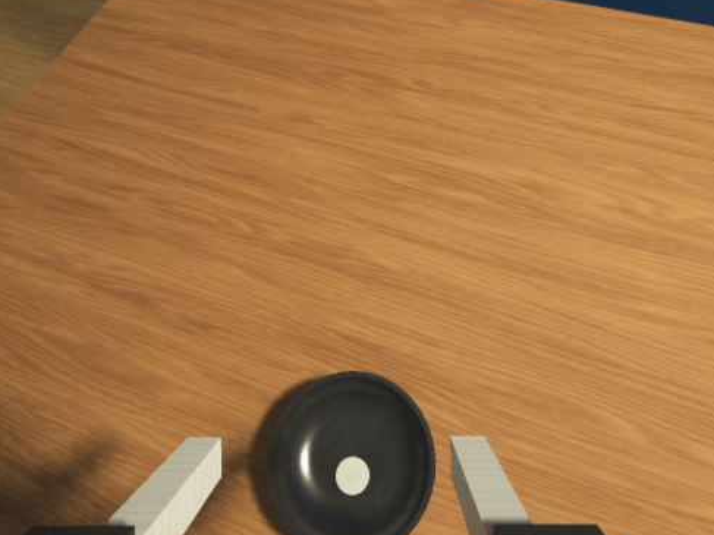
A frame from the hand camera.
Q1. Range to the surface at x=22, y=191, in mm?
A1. 352 mm

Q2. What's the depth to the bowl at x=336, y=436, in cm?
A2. 25.9 cm

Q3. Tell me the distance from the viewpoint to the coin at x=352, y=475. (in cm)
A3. 24.8 cm

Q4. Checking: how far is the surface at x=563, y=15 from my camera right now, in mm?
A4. 375 mm

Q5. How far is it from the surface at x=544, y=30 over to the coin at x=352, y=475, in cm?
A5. 40.0 cm

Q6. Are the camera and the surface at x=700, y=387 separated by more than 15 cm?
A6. yes

